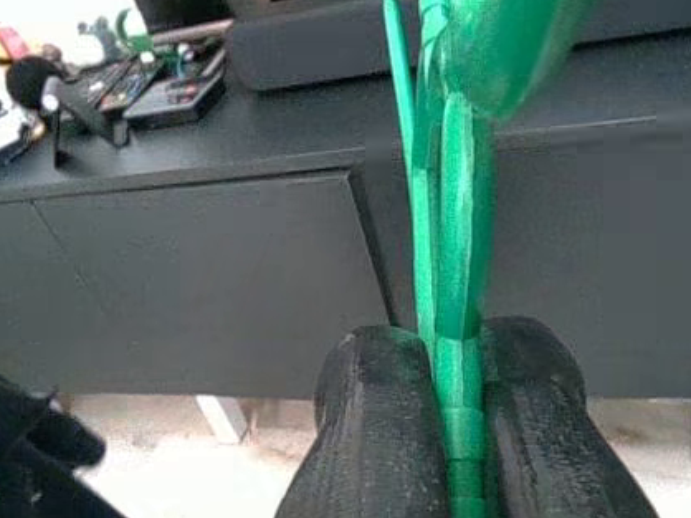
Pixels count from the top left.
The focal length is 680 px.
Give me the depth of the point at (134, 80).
Roughly 966 mm from the viewpoint.

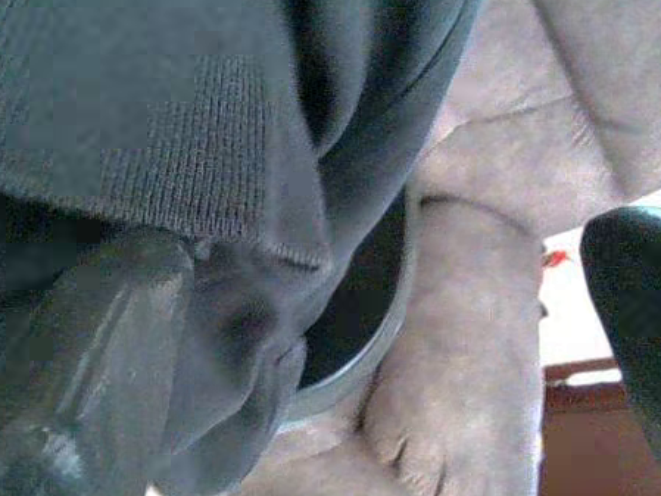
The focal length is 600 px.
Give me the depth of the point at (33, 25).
Roughly 73 mm from the viewpoint.

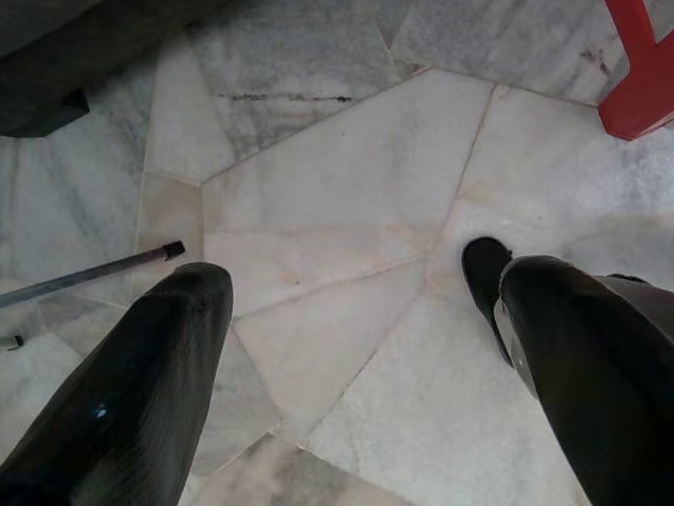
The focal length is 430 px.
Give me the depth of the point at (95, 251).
Roughly 789 mm from the viewpoint.

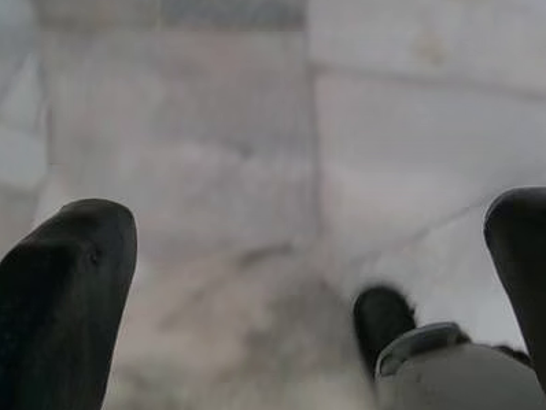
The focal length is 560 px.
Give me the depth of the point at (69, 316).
Roughly 69 mm from the viewpoint.

